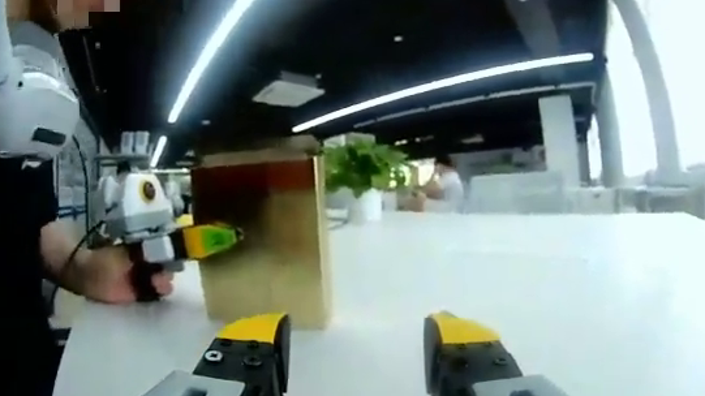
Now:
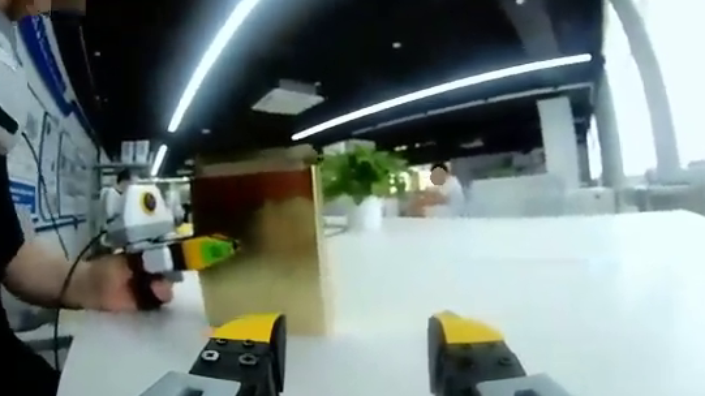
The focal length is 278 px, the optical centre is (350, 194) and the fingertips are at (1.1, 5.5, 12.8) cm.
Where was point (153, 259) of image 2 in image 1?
[153, 249]
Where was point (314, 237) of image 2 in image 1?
[316, 229]
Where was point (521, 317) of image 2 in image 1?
[518, 312]
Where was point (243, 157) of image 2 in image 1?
[244, 148]
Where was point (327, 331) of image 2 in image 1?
[327, 324]
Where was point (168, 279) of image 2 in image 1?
[168, 269]
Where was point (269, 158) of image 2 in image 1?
[270, 149]
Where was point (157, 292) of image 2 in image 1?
[156, 286]
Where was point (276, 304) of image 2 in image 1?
[278, 296]
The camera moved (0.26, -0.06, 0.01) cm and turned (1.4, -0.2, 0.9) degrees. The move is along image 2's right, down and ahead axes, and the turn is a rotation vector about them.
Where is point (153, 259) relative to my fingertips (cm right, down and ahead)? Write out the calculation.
Same point in image 1: (153, 249)
Lens distortion: too large to triangulate
Depth by eye ≈ 20.1 cm
Right of the camera ≈ -18.0 cm
Down from the camera ≈ 6.0 cm
Offset = (right, down, depth) − fingertips = (-18.0, 6.0, 20.1) − (1.1, 5.5, 12.8) = (-19.1, 0.5, 7.3) cm
Between the fingers? no
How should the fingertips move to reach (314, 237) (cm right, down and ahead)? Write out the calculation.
Same point in image 1: (316, 229)
Lens distortion: small
Corrected for the turn = (316, 229) rotated by (-1.4, 0.2, -0.9) degrees = (317, 236)
Disparity in x = 317 − 314 = 3 px, too small to triangulate
Depth by eye ≈ 20.0 cm
Right of the camera = (x − centre x) × depth ÷ focal length = (314 − 350) × 20.0 ÷ 278 = -2.6 cm
Down from the camera = (y − centre y) × depth ÷ focal length = (237 − 194) × 20.0 ÷ 278 = 3.1 cm
Offset = (right, down, depth) − fingertips = (-2.6, 3.1, 20.0) − (1.1, 5.5, 12.8) = (-3.7, -2.4, 7.2) cm
Between the fingers? no
